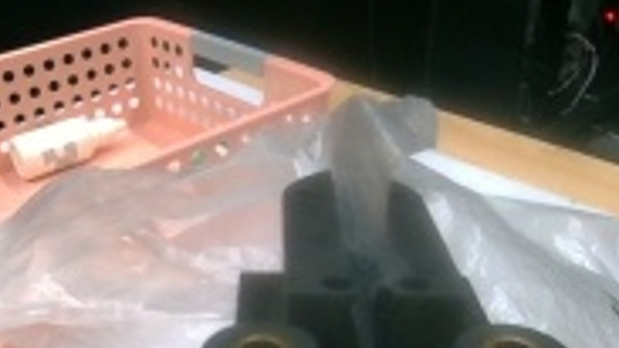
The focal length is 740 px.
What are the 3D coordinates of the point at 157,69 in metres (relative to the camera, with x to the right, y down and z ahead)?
(-0.115, -0.078, 0.556)

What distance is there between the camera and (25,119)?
0.519 meters

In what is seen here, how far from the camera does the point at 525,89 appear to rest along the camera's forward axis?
1.861 metres

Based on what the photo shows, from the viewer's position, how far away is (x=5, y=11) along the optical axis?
1.158m

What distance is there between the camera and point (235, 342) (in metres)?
0.073

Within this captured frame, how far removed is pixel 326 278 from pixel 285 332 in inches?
0.42

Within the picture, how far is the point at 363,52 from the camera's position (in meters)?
1.564

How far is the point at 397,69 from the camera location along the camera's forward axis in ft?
5.081

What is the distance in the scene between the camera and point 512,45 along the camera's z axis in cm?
172.2

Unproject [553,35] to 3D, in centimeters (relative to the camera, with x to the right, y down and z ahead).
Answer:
(61.6, -35.0, 190.5)

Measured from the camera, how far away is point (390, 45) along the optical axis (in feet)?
5.044

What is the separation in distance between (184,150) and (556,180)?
0.271 meters

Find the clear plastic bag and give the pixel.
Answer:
(130,234)
